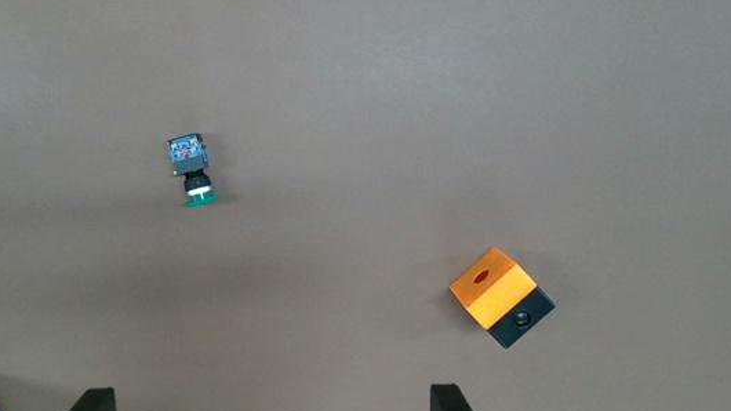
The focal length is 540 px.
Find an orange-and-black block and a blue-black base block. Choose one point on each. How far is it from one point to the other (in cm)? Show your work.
Orange-and-black block: pixel (501, 295), depth ≈ 56.0 cm
Blue-black base block: pixel (534, 308), depth ≈ 56.3 cm
Offset in the image plane ≈ 3.9 cm
Depth offset = 56.3 − 56.0 = 0.3 cm
Straight-line distance = √(offset in the image plane² + depth offset²) = √(3.9² + 0.3²) = 3.9 cm
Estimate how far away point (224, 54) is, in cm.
59.3
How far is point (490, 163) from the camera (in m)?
0.609
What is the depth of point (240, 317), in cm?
64.8
